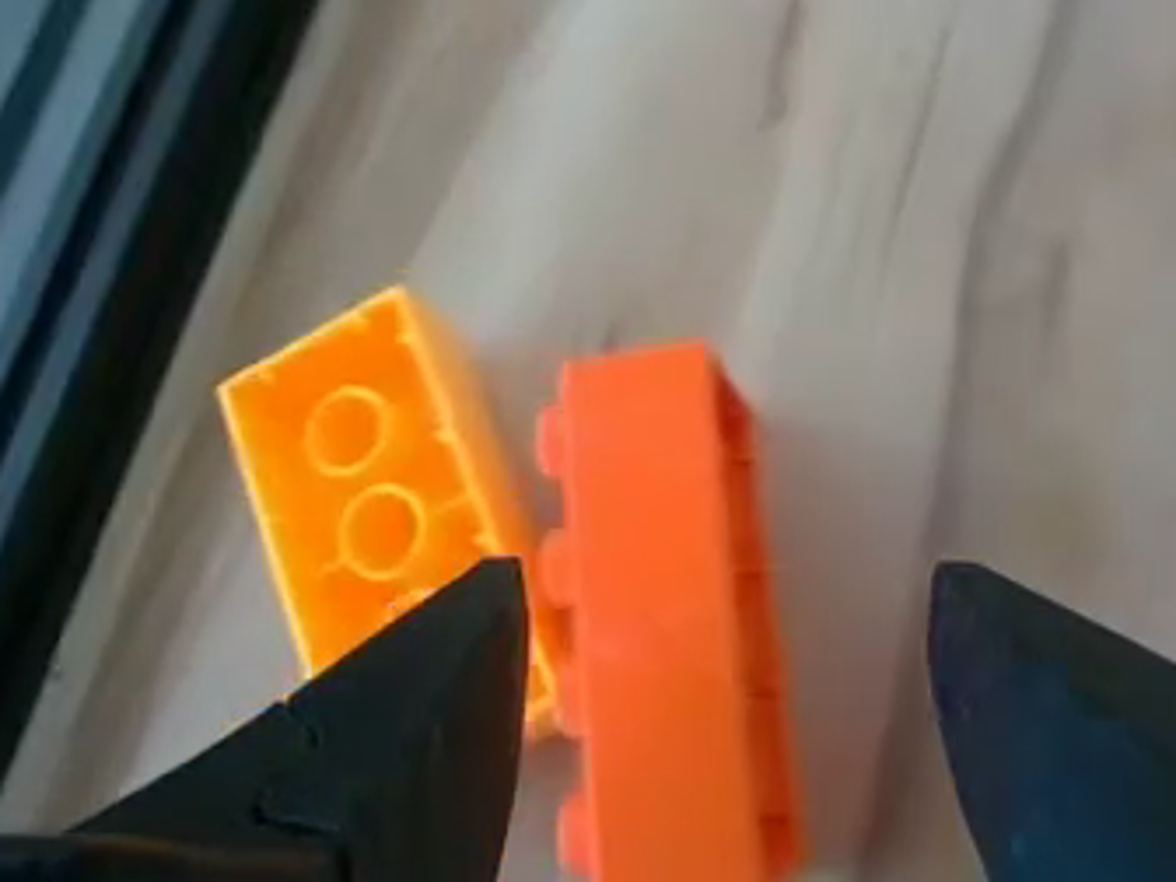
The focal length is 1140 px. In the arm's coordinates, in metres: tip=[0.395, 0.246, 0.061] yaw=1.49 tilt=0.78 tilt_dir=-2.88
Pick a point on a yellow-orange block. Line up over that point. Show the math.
Yellow-orange block: at (369, 484)
Where the gripper would land: (812, 669)
Error right in the image ≈ -0.057 m
Error up in the image ≈ 0.026 m
Image right, in the arm's axes = (cos(yaw), sin(yaw)) = (cos(1.49), sin(1.49)) = (0.081, 0.997)
Image up, in the arm's axes = (-sin(yaw), cos(yaw)) = (-0.997, 0.081)
Move = error right × image right + error up × image up = -0.057 × (0.081, 0.997) + 0.026 × (-0.997, 0.081) = (-0.031, -0.055) m
New position = tip + move = (0.395, 0.246) + (-0.031, -0.055) = (0.364, 0.191) m
Distance to move = √((-0.031)² + (-0.055)²) = 0.063 m
Lined up before moving (within 0.02 m)? 0.063 ≥ 0.02, so no
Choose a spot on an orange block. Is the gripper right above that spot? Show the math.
Orange block: at (666, 628)
Where the gripper would land: (812, 669)
Error right in the image ≈ -0.012 m
Error up in the image ≈ 0.002 m
Image right, in the arm's axes = (cos(yaw), sin(yaw)) = (cos(1.49), sin(1.49)) = (0.081, 0.997)
Image up, in the arm's axes = (-sin(yaw), cos(yaw)) = (-0.997, 0.081)
Move = error right × image right + error up × image up = -0.012 × (0.081, 0.997) + 0.002 × (-0.997, 0.081) = (-0.003, -0.012) m
New position = tip + move = (0.395, 0.246) + (-0.003, -0.012) = (0.392, 0.234) m
Distance to move = √((-0.003)² + (-0.012)²) = 0.012 m
Lined up (within 0.02 m)? 0.012 < 0.02, so yes
